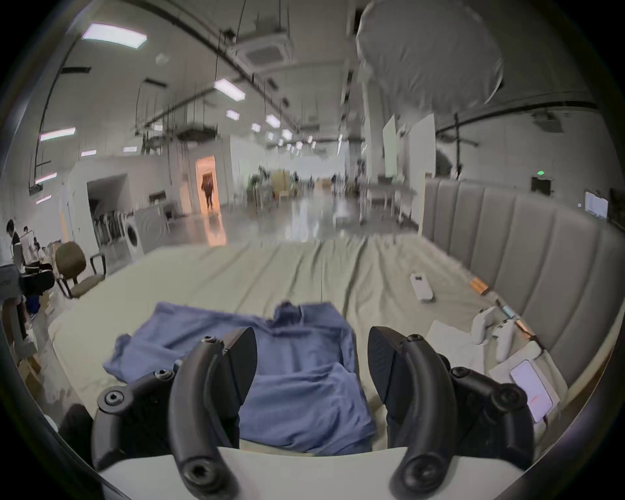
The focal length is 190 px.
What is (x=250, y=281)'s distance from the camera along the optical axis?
661 millimetres

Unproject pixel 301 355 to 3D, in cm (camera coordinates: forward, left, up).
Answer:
(35.9, 2.5, -22.9)

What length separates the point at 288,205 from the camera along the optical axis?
5787mm

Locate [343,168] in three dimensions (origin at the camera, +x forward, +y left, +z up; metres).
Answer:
(7.271, -1.318, 3.442)

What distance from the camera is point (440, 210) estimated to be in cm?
75.9

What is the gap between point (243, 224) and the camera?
4035 mm

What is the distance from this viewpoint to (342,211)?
4.54m

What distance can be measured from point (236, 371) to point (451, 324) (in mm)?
513

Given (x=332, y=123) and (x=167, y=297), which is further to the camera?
(x=332, y=123)

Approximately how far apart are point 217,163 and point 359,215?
6057mm

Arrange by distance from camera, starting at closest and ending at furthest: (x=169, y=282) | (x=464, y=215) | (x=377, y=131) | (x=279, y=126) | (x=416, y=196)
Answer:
1. (x=464, y=215)
2. (x=169, y=282)
3. (x=416, y=196)
4. (x=377, y=131)
5. (x=279, y=126)

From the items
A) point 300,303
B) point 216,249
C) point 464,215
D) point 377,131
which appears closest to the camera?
point 300,303

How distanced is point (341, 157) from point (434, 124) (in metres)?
5.87

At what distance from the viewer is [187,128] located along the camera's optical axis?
180.97 inches

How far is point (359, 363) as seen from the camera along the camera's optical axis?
32.9 centimetres

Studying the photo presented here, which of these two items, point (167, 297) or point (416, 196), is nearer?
point (167, 297)

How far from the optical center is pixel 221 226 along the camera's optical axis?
4218mm

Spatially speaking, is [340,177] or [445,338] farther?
[340,177]

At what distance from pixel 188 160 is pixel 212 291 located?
8371 mm

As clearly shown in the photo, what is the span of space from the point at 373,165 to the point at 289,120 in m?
4.34

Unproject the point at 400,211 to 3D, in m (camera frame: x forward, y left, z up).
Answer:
(3.589, -1.863, 0.822)

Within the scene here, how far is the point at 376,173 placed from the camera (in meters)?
5.21

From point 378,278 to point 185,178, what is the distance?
8480 mm
